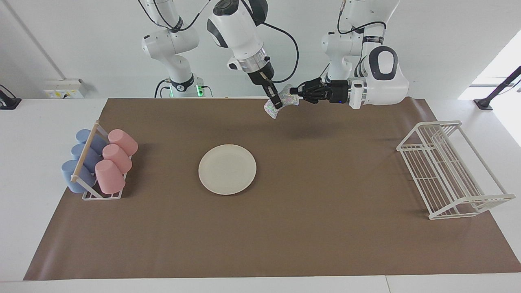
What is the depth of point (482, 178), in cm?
101.4
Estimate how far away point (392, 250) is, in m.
0.838
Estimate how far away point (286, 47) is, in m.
1.726
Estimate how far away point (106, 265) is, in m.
0.796
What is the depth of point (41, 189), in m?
0.942
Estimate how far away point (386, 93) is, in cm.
74.9
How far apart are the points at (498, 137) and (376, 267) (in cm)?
90.8
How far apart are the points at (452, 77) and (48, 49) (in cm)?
296.5
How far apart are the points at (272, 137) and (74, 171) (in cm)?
72.9
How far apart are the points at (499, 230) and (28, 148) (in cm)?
185.4
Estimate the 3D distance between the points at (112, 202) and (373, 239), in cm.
94.2
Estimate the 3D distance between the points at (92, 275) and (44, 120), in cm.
78.2
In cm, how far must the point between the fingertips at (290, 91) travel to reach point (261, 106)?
10.8
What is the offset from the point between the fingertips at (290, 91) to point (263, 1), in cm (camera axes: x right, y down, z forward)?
-8.9, -21.5, -14.1
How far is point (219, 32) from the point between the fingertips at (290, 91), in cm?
29.0
